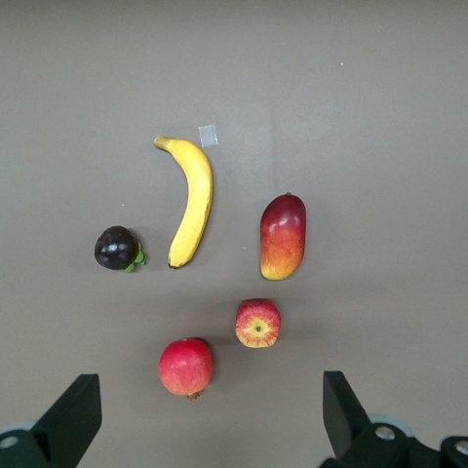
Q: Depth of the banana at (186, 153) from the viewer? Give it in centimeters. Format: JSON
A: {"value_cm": 52.5}
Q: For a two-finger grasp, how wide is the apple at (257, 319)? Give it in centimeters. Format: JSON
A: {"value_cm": 6.1}
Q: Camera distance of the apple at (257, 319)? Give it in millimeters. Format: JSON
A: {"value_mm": 512}
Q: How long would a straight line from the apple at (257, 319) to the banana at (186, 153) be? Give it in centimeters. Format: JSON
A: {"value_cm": 24.8}
